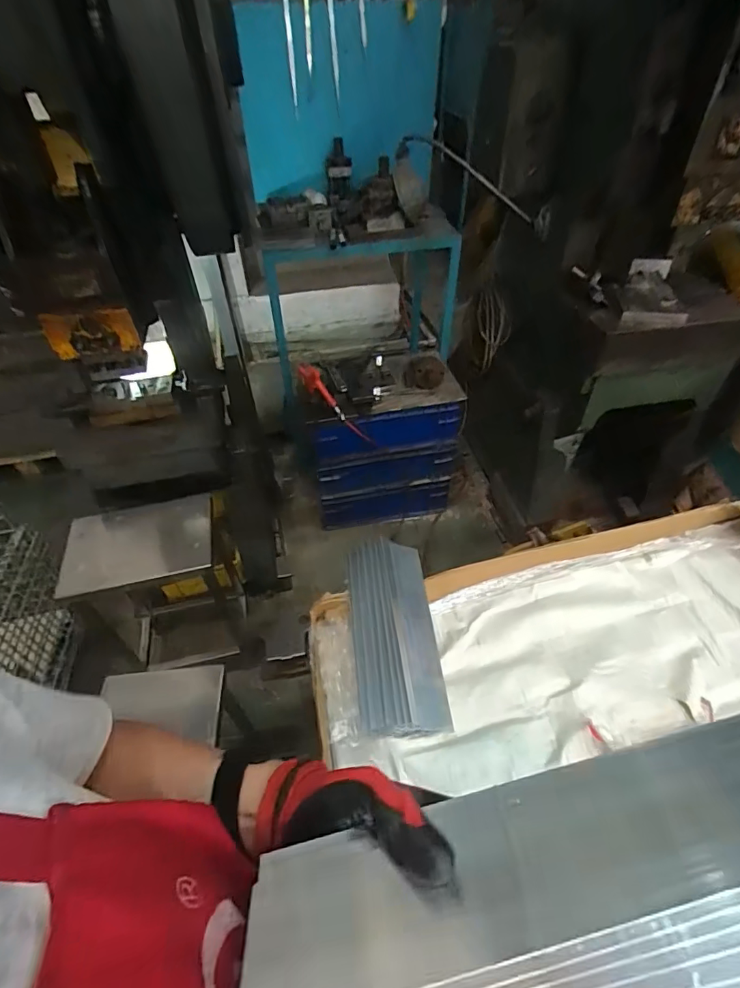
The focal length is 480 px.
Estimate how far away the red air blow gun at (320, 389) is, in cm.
137.9
